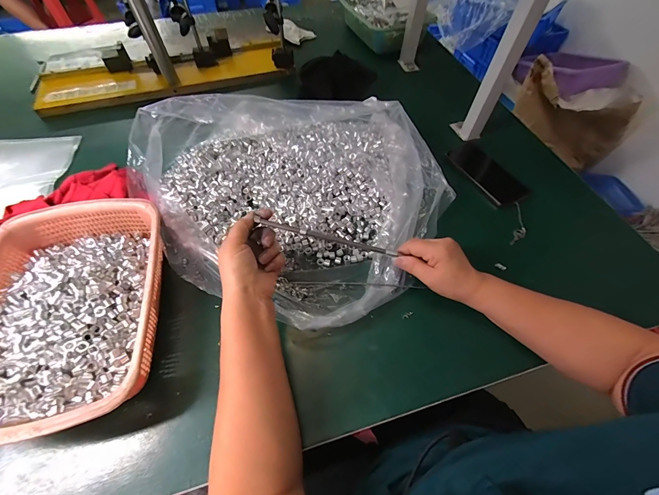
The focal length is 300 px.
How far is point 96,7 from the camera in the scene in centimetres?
199.9

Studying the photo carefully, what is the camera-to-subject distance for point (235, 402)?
305 millimetres

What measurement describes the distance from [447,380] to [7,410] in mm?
517

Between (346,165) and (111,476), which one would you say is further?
(346,165)

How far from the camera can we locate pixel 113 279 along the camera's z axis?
1.342 ft

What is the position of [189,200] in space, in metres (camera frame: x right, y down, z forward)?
(-0.238, -0.081, 0.514)

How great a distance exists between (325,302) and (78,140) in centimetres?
62.6

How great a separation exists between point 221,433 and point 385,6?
3.048 ft

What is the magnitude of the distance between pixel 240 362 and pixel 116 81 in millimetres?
768

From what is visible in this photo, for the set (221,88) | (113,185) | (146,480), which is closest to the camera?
(146,480)

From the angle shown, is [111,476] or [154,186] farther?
[154,186]

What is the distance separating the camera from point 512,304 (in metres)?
0.38

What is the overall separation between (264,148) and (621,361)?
596 mm

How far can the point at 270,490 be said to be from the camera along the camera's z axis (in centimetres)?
27.1

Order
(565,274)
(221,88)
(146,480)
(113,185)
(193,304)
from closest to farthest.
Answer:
1. (146,480)
2. (193,304)
3. (113,185)
4. (565,274)
5. (221,88)

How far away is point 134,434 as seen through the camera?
348 millimetres

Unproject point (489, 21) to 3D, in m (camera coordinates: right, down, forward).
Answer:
(0.647, -0.913, 1.219)

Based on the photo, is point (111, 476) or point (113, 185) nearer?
point (111, 476)

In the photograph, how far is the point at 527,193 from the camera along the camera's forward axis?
552 millimetres

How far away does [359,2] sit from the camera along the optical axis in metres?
0.80

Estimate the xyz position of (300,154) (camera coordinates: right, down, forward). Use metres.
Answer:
(-0.054, -0.175, 0.565)

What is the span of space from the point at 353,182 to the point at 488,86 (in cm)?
29.4

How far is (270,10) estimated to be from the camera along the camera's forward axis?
0.67m
